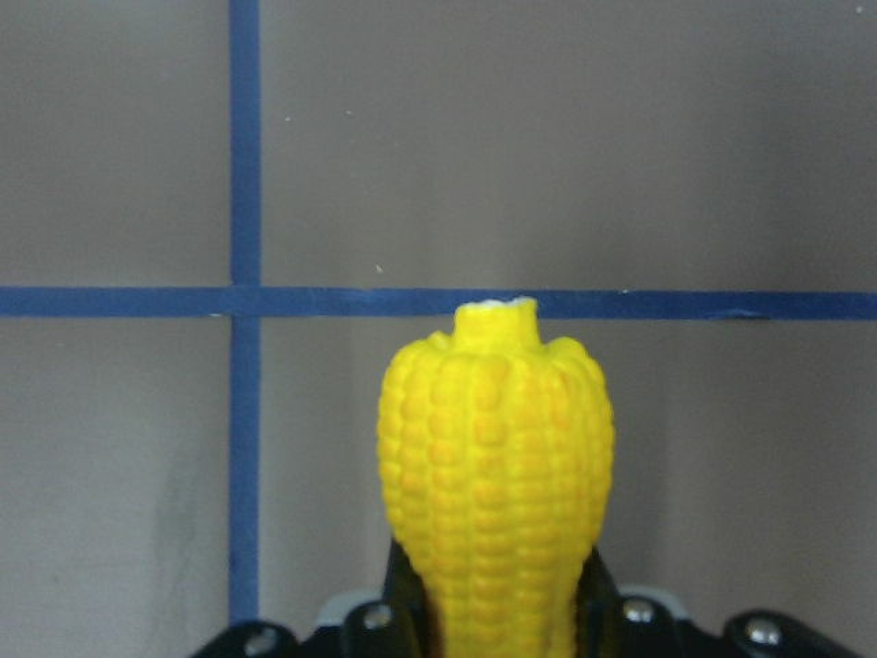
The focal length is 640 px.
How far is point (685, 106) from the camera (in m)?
0.220
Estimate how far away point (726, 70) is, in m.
0.221
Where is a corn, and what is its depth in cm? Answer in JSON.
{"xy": [498, 435], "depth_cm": 12.3}
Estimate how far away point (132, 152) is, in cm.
21.1
